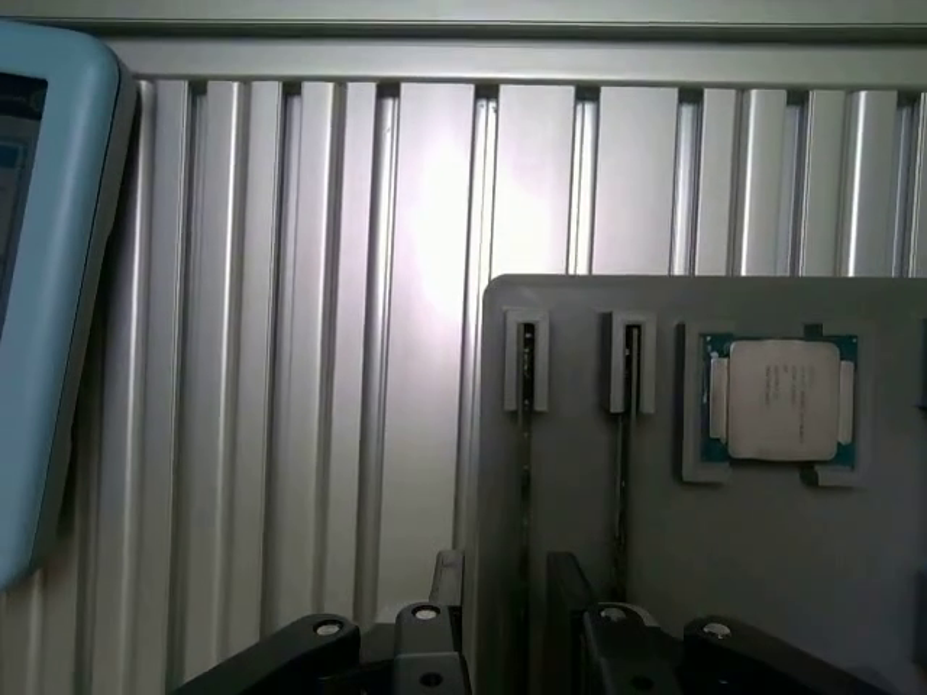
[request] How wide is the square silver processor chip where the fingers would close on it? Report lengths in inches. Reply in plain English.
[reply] The width of the square silver processor chip is 1.5 in.
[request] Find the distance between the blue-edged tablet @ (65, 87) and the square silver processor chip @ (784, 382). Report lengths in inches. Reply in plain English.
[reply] A straight line from the blue-edged tablet @ (65, 87) to the square silver processor chip @ (784, 382) would be 10.7 in long.
